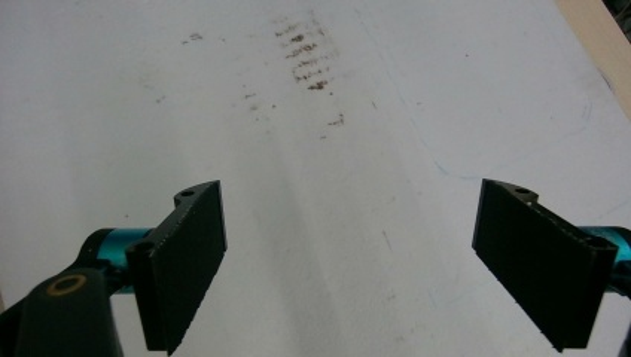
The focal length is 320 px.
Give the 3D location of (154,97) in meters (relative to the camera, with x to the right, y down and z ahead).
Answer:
(-0.118, -0.059, 0.236)

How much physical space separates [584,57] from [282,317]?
0.362 m

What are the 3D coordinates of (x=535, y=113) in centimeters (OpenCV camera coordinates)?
(19.5, -5.7, 28.4)

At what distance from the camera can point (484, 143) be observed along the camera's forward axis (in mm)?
269

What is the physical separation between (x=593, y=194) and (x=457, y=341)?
0.176 m

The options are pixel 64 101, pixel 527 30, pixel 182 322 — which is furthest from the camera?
pixel 527 30

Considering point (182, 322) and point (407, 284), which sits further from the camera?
point (407, 284)

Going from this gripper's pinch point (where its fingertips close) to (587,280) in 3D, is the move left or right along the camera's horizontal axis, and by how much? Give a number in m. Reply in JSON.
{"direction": "right", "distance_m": 0.045}

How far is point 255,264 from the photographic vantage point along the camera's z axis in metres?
0.219

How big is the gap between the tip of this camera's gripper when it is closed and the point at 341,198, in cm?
12.7

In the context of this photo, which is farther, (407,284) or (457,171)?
(457,171)

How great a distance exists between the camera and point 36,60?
230mm

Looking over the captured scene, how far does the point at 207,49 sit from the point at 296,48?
2.77 inches

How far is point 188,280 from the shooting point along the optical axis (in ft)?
0.249

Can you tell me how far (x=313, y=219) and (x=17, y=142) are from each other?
0.676 feet

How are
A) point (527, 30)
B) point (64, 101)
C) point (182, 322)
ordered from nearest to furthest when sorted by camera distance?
point (182, 322)
point (64, 101)
point (527, 30)

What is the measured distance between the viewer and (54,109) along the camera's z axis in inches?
8.81

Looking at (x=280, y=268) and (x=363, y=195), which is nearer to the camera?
(x=280, y=268)

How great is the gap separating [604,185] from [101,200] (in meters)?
0.398

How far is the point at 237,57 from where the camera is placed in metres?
0.254

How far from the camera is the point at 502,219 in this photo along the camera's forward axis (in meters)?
0.089

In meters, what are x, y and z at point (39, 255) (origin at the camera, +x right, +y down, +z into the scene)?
(-0.172, 0.048, 0.201)

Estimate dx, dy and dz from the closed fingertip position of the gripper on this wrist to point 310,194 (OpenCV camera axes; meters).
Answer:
(-0.012, 0.005, 0.124)

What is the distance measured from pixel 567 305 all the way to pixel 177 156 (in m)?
0.224

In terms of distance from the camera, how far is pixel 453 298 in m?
0.234

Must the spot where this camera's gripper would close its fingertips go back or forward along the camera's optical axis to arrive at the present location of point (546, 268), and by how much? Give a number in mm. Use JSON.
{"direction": "back", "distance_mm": 39}

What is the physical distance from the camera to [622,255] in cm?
7.1
